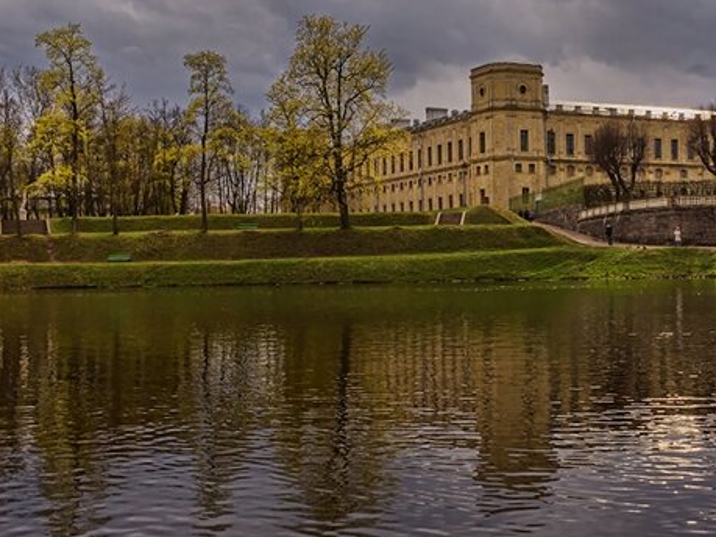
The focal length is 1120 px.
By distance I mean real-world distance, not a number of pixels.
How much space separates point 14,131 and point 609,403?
192ft

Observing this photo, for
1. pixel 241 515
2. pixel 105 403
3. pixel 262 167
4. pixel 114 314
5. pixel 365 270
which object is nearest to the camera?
pixel 241 515

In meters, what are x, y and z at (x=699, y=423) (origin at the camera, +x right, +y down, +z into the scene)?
(3.40, 1.54, 11.14)

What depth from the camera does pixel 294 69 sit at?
196ft

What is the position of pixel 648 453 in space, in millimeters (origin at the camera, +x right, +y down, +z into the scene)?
(2483, 1574, 9616)

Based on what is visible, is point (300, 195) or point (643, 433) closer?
point (643, 433)

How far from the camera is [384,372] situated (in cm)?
1608

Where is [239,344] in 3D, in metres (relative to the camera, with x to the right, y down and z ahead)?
(-2.17, 1.38, 20.94)

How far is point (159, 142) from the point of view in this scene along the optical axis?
3118 inches

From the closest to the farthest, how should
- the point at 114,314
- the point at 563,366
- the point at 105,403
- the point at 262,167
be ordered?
the point at 105,403, the point at 563,366, the point at 114,314, the point at 262,167

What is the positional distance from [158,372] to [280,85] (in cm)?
4472

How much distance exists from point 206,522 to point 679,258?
50768 mm

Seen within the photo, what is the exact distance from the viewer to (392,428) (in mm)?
11212

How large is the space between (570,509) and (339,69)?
174ft

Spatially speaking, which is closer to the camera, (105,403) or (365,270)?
(105,403)

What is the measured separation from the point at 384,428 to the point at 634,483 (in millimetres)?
3293

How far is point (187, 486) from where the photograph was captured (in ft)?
28.3

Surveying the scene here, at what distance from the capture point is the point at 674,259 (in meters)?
55.0

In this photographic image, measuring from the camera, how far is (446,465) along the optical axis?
365 inches

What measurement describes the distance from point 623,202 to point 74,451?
69.9 metres

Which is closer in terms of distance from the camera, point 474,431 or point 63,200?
point 474,431

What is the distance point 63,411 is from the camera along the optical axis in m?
12.7

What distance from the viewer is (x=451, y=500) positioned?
8017 mm
